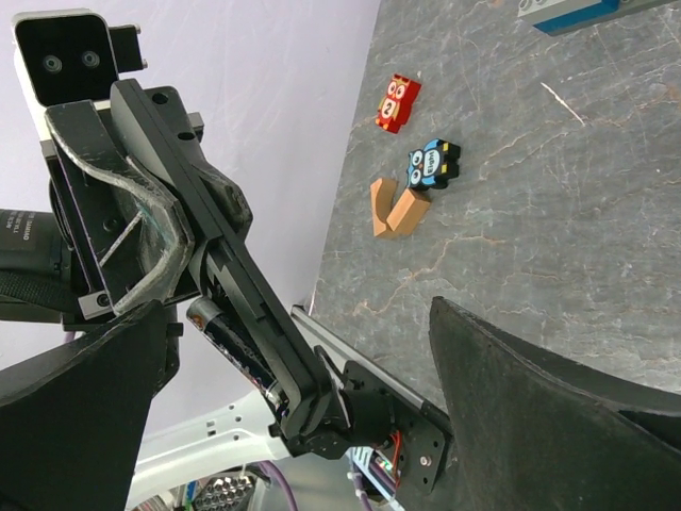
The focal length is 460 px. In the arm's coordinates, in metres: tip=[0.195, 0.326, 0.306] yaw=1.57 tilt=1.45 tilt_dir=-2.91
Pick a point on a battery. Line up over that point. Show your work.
Battery: pixel (221, 329)
Where the gripper would land: (295, 309)
Error right in the image: about -0.007 m
Error up in the image: about -0.008 m
Image right, in the arm's axes = (cos(yaw), sin(yaw)) = (cos(1.57), sin(1.57)) = (0.001, 1.000)
Image up, in the arm's axes = (-sin(yaw), cos(yaw)) = (-1.000, 0.001)
Move = error right * image right + error up * image up = -0.007 * (0.001, 1.000) + (-0.008) * (-1.000, 0.001) = (0.008, -0.007) m
Target = tip + move = (0.195, 0.326) + (0.008, -0.007) = (0.203, 0.319) m
Distance to move = sqrt(0.008^2 + (-0.007)^2) = 0.011 m
Lined up already (within 0.02 m)? 0.011 < 0.02, so yes
